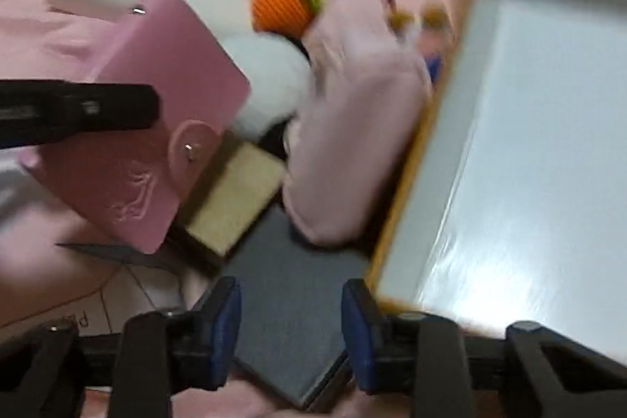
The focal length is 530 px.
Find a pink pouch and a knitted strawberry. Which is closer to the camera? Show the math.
Pink pouch: at (350, 137), depth ≈ 21.0 cm
Knitted strawberry: at (287, 1), depth ≈ 33.9 cm
Compare the depths: 21.0 < 33.9
Closer: pink pouch
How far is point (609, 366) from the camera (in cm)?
7.0
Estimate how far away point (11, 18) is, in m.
0.29
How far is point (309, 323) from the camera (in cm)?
22.0
